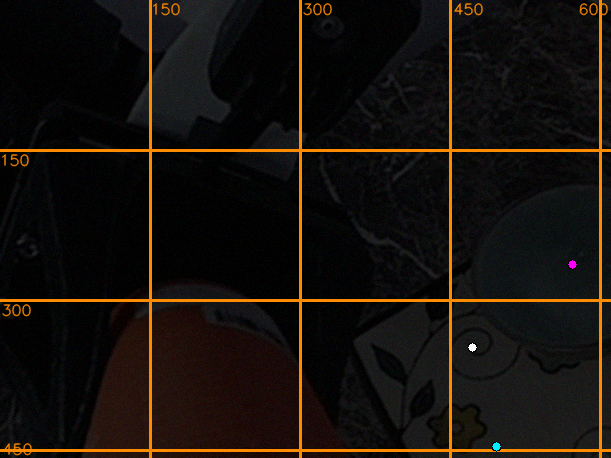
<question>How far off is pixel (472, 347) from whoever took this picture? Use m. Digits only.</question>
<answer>0.467</answer>
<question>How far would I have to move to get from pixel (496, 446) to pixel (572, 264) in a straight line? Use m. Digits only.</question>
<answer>0.118</answer>
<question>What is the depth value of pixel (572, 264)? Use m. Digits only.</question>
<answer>0.437</answer>
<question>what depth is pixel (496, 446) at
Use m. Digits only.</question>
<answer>0.414</answer>
